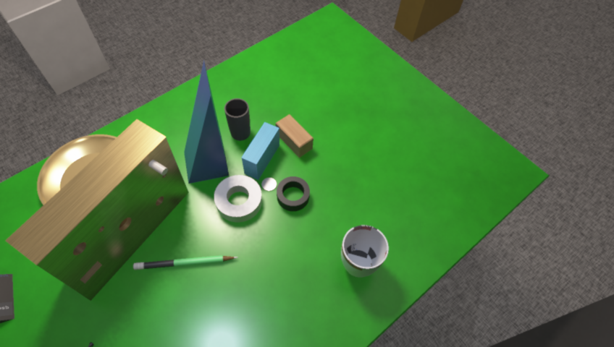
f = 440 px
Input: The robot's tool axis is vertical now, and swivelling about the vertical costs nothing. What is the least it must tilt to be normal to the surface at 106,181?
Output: 0°.
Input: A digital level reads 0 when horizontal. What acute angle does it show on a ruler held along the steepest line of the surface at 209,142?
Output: 90°.
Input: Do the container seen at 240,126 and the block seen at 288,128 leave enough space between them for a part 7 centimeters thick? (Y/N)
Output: N.
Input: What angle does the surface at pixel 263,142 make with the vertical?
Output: 90°.
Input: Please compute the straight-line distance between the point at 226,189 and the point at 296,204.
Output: 10 centimeters.
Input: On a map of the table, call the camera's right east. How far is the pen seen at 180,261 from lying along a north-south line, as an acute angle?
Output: 80°.
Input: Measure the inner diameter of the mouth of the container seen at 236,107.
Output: 3 centimeters.
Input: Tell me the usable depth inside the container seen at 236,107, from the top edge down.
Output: 6 centimeters.
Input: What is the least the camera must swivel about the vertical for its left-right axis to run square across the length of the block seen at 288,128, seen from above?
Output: 43°.
